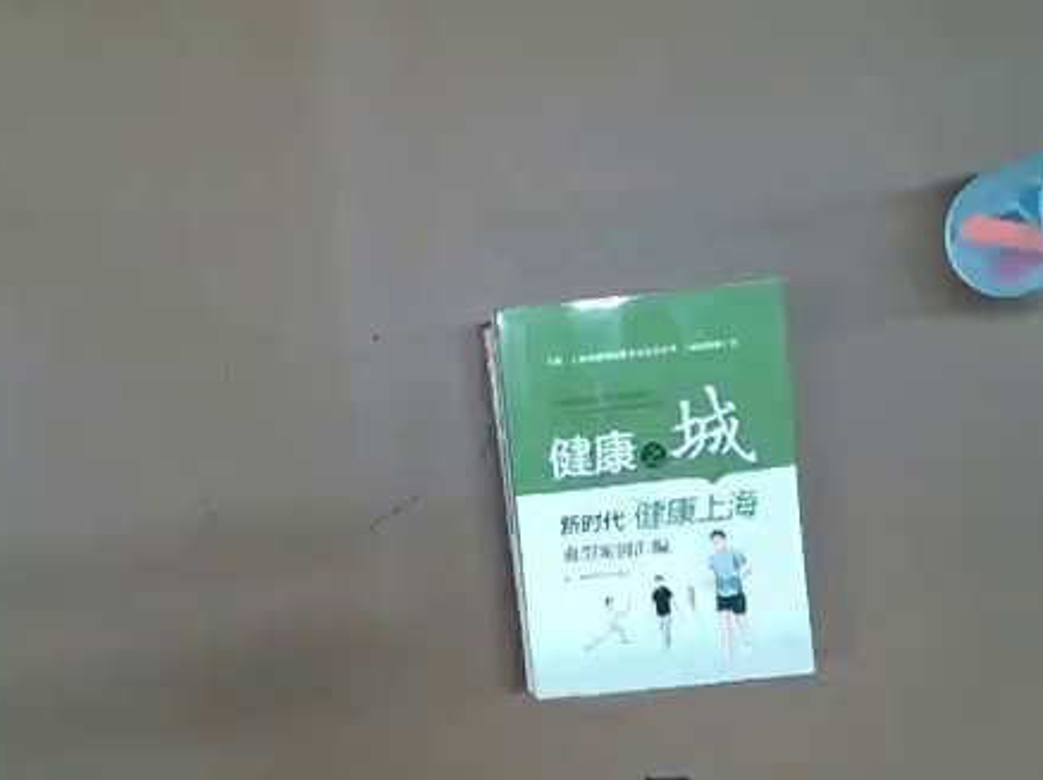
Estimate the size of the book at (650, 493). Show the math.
Physical size ≈ 23.8 cm
Edges: (631, 297), (670, 686)
Size in pixels = √((670 - 631)² + (686 - 297)²) = 391 px
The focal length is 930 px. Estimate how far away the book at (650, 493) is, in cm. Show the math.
Depth = focal length × physical size / size in pixels = 930 × 23.8 / 391 = 56.6 cm
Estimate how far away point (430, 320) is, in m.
0.594
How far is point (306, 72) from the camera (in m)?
0.586
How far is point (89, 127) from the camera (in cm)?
58.6
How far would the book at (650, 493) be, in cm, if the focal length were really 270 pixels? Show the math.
Depth = focal length × physical size / size in pixels = 270 × 23.8 / 391 = 16.4 cm
